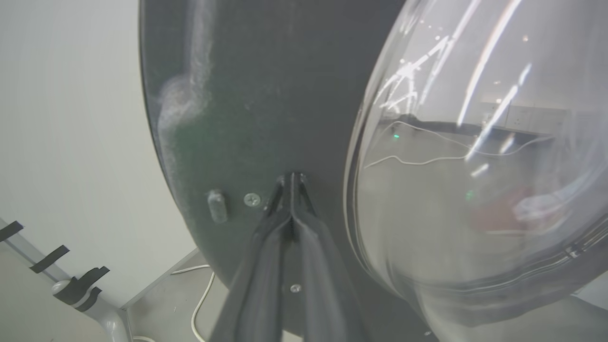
Comparing the spot at pixel (x=155, y=311) and the spot at pixel (x=61, y=152), the more distant object is the spot at pixel (x=155, y=311).
Comparing the spot at pixel (x=118, y=90) and the spot at pixel (x=77, y=279), the more distant object is the spot at pixel (x=77, y=279).
Comparing the spot at pixel (x=71, y=239) and the spot at pixel (x=140, y=266), the more distant object is the spot at pixel (x=140, y=266).
Measured point to point, the spot at pixel (x=155, y=311) and the spot at pixel (x=118, y=90) are 711 mm apart.
From the look of it, the spot at pixel (x=60, y=34) is 387 mm from the camera.
